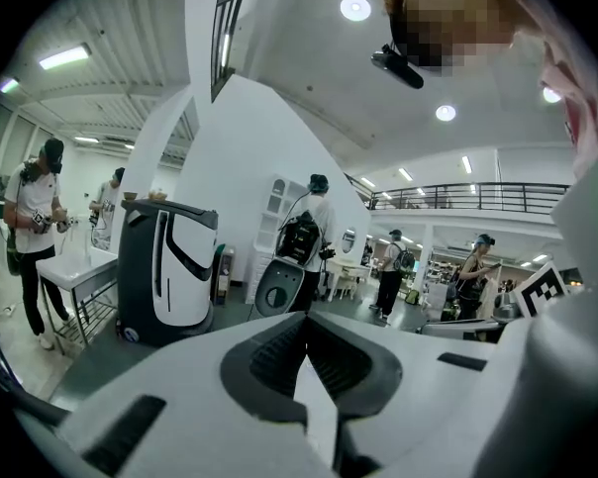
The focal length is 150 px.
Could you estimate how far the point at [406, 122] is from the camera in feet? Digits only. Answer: 12.1
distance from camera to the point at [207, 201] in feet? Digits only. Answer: 6.3
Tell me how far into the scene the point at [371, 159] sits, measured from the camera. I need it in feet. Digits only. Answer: 20.1
